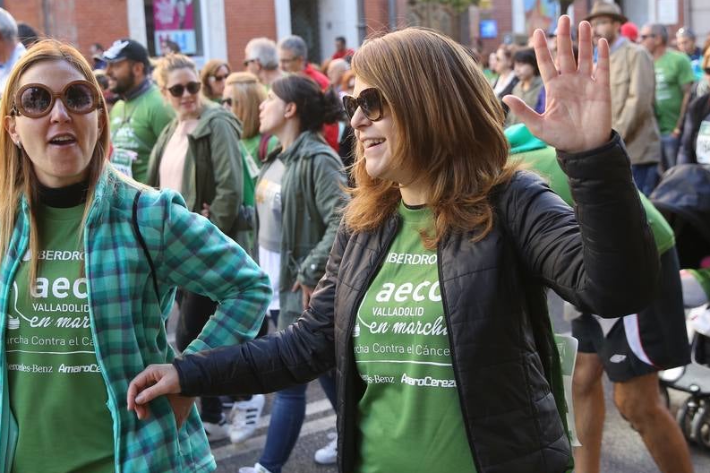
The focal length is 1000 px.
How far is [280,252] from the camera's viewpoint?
4946 mm

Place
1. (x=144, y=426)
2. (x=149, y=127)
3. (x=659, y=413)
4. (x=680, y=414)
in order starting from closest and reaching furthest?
(x=144, y=426)
(x=659, y=413)
(x=680, y=414)
(x=149, y=127)

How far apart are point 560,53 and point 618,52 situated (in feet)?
21.4

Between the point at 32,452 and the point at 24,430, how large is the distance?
0.19 feet

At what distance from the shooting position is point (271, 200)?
16.7 feet

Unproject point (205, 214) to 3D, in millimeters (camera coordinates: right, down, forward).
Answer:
(-811, -120, 5423)

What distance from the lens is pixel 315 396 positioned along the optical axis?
5.94 metres

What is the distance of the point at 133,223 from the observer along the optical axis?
98.1 inches

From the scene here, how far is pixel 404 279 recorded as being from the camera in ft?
7.01

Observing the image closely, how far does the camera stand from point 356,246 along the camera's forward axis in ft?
7.54

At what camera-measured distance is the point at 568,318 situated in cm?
404

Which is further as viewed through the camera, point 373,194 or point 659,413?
point 659,413

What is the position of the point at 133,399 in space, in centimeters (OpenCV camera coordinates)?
(-50, 37, 230)

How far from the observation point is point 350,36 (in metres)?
22.7

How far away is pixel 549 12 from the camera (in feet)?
79.1

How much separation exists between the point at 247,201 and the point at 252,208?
0.06m

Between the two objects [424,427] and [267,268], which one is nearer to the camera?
[424,427]

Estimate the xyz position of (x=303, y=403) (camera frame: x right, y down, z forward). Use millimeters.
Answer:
(-236, 759, 4574)

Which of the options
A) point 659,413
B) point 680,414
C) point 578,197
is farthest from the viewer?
point 680,414

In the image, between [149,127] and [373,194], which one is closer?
[373,194]

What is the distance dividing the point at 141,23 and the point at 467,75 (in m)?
18.8

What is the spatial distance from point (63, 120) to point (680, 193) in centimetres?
329

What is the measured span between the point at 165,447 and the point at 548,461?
0.95 meters
